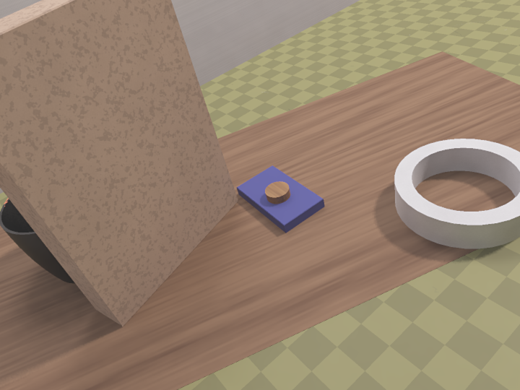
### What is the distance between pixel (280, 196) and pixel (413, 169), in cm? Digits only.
11.0

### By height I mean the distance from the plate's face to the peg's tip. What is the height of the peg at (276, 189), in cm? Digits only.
0.8

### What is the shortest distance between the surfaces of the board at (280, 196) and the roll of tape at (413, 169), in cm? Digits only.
5.8

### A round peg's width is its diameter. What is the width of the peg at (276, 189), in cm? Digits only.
2.1

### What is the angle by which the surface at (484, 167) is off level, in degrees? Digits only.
90

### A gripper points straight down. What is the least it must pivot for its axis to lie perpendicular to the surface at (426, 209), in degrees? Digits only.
0

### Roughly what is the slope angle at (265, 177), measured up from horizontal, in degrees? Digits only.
0

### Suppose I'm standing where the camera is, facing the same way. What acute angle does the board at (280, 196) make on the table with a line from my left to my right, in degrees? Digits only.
55

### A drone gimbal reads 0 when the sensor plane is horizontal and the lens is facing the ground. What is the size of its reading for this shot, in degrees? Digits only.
51

